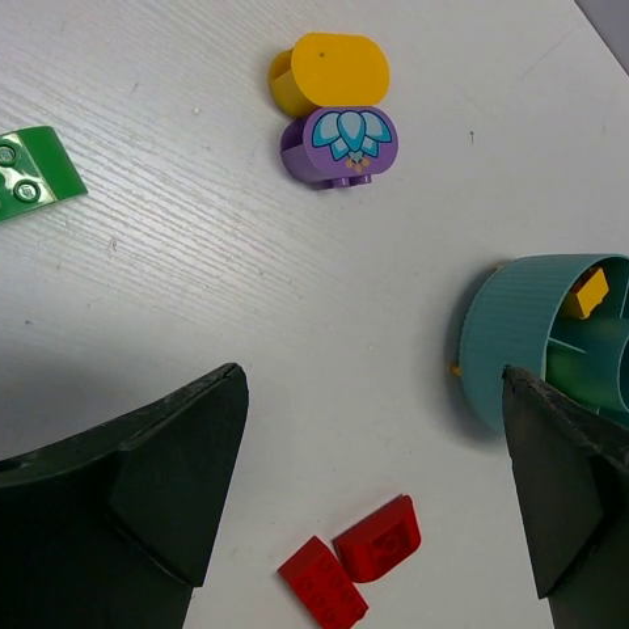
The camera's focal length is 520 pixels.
[request] I'm wondering how far the purple two-by-four brick at (338, 147) is from the round teal dish at (606, 359). Report lengths in inches. Round it.
[reply] 8
[request] i wonder if the purple two-by-four brick at (338, 147) is wider than 0.88 in
[reply] Yes.
[request] Depth comparison between the purple two-by-four brick at (338, 147) and the lime green lego: which is farther?
[reply] purple two-by-four brick
